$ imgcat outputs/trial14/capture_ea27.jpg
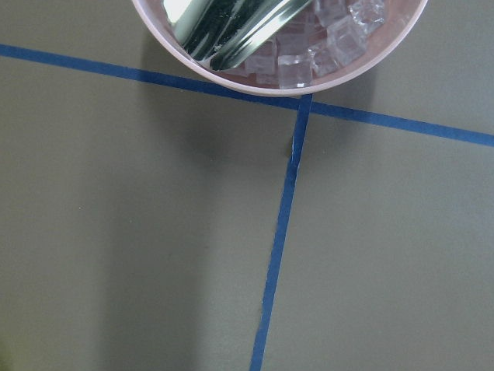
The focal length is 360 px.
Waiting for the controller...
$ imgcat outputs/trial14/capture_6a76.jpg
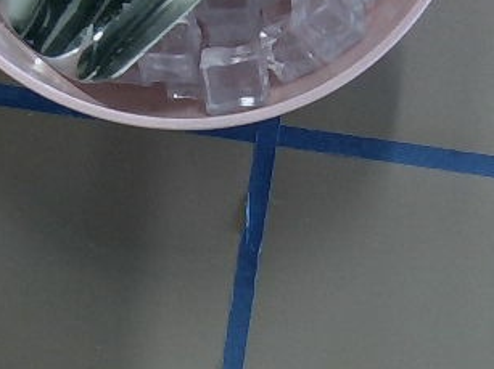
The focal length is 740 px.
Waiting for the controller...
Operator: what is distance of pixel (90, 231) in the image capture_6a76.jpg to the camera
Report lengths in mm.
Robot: 339
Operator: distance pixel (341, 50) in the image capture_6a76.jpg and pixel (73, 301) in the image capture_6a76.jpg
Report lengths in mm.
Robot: 162
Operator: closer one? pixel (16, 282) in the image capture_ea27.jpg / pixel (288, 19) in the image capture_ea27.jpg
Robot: pixel (288, 19) in the image capture_ea27.jpg
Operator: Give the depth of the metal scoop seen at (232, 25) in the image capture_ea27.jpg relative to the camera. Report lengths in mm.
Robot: 250
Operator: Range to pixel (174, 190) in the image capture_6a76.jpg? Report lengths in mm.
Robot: 341
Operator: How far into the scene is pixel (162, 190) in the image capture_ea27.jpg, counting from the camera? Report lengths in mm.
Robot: 318
